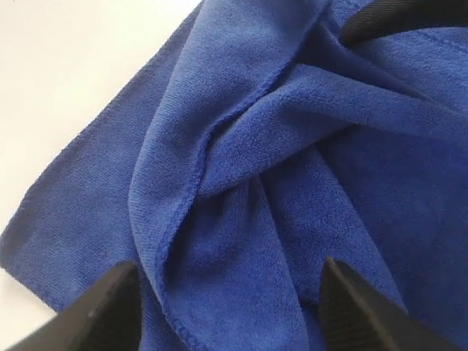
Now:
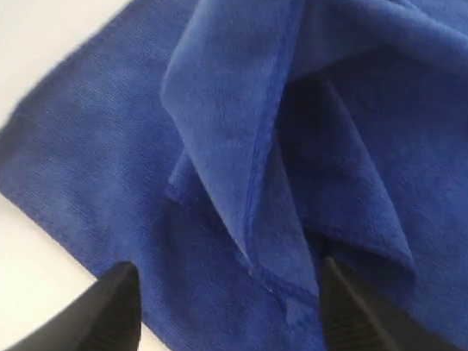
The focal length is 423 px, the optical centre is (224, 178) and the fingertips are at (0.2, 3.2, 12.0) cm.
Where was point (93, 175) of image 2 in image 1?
[100, 256]
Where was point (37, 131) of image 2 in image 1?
[46, 216]
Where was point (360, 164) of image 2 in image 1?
[352, 228]
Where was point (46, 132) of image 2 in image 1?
[54, 217]
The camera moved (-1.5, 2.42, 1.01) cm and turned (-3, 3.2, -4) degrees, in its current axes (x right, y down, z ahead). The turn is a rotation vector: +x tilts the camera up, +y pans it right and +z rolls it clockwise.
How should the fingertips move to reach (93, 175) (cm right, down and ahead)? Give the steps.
Match in image 1: (100, 256)
Lens distortion: small
With the camera's turn undone = (100, 256) rotated by (3, -3.2, 4) degrees = (71, 225)
Parallax in y = 225 − 175 = 50 px
Pixels from centre = 225 − 178 = 47 px
Depth = (focal length × move down − pixels from centre × move ahead) / parallax = (423 × 2.42 − 47 × 1.01) / 50 = (1023.66 − 47.47) / 50 = 976.19 / 50 = 19.5 cm
Right of the camera = (x − centre x) × depth / focal length = (93 − 224) × 19.5 / 423 = -6.0 cm
Down from the camera = (y − centre y) × depth / focal length = (175 − 178) × 19.5 / 423 = -0.1 cm
Offset = (right, down, depth) − fingertips = (-6.0, -0.1, 19.5) − (0.2, 3.2, 12.0) = (-6.2, -3.3, 7.5) cm
Between the fingers? no
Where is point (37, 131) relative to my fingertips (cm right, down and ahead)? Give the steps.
Match in image 1: (46, 216)
Lens distortion: small
With the camera's turn undone = (46, 216) rotated by (3, -3.2, 4) degrees = (17, 181)
Parallax in y = 181 − 131 = 50 px
Pixels from centre = 181 − 178 = 3 px
Depth = (focal length × move down − pixels from centre × move ahead) / parallax = (423 × 2.42 − 3 × 1.01) / 50 = (1023.66 − 3.03) / 50 = 1020.63 / 50 = 20.4 cm
Right of the camera = (x − centre x) × depth / focal length = (37 − 224) × 20.4 / 423 = -9.0 cm
Down from the camera = (y − centre y) × depth / focal length = (131 − 178) × 20.4 / 423 = -2.3 cm
Offset = (right, down, depth) − fingertips = (-9.0, -2.3, 20.4) − (0.2, 3.2, 12.0) = (-9.2, -5.5, 8.4) cm
Between the fingers? no
